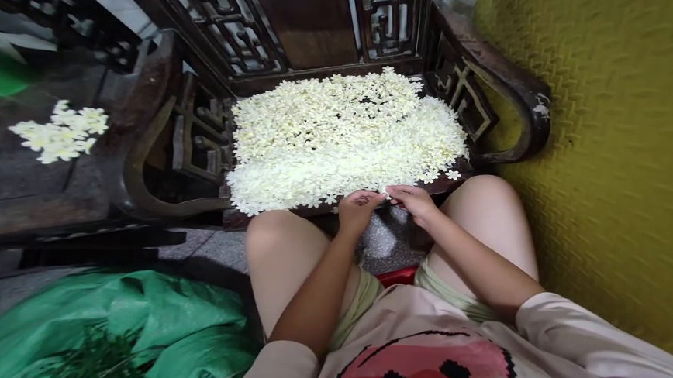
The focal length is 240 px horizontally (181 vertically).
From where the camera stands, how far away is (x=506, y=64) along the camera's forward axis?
34.7 cm

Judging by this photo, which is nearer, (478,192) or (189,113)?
(478,192)

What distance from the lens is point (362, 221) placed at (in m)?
0.410

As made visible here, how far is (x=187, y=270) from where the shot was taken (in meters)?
0.978

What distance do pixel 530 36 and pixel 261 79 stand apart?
2.019 ft

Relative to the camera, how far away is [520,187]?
43.6cm

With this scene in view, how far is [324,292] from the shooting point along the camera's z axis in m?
0.356

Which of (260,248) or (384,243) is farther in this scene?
(384,243)

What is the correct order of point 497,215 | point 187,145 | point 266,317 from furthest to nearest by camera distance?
point 187,145
point 266,317
point 497,215

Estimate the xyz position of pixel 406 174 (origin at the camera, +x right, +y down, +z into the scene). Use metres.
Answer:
(0.155, -0.042, 0.523)

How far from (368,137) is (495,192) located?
0.331 meters

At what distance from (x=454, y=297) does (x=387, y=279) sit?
0.541 feet

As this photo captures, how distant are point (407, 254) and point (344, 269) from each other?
498 millimetres

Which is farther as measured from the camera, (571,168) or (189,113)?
(189,113)

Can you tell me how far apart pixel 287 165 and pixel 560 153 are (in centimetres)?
48.2

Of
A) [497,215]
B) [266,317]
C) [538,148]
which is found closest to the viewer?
[538,148]

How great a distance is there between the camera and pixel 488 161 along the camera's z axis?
52.1cm

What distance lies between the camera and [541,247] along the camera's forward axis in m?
0.403

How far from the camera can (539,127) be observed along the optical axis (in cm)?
29.2

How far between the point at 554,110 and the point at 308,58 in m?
0.579

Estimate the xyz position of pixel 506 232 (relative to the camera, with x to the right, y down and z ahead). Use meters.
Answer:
(0.272, 0.095, 0.354)

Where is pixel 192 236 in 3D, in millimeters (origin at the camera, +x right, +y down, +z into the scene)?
(-490, 216, 998)

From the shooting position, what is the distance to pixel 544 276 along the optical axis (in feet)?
1.356
